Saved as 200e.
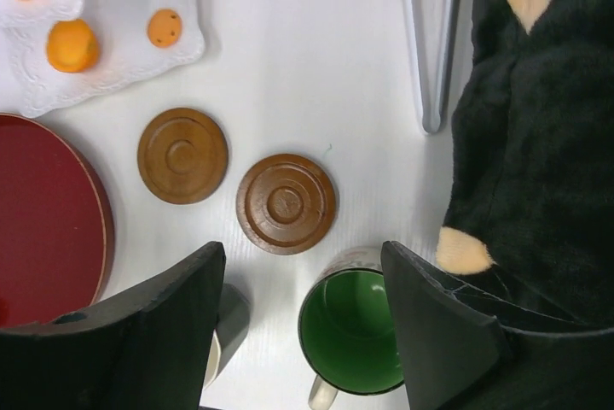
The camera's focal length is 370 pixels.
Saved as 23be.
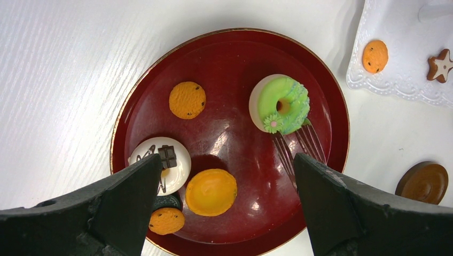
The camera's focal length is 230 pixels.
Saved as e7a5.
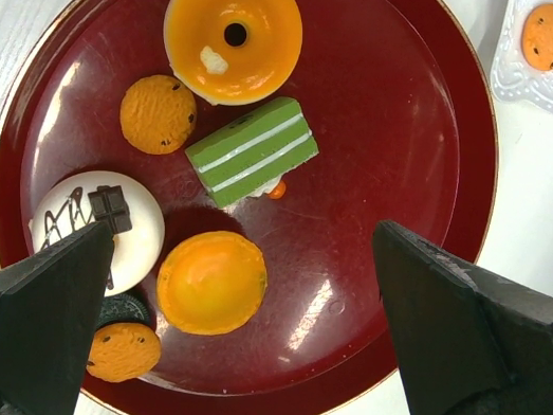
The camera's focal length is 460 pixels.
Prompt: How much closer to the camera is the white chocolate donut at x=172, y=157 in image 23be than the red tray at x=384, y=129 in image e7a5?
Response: 4.6cm

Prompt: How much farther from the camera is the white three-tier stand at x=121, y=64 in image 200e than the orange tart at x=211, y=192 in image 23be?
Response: 15.7cm

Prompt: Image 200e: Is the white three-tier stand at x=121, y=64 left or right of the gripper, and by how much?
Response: 21.6cm left

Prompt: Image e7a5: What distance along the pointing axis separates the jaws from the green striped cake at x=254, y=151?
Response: about 8.3cm

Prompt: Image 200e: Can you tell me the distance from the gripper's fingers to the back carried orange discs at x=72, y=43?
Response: about 42.5cm

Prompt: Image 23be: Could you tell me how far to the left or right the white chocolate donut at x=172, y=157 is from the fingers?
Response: 5.9cm left

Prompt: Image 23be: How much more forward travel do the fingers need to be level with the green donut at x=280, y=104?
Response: about 10.6cm

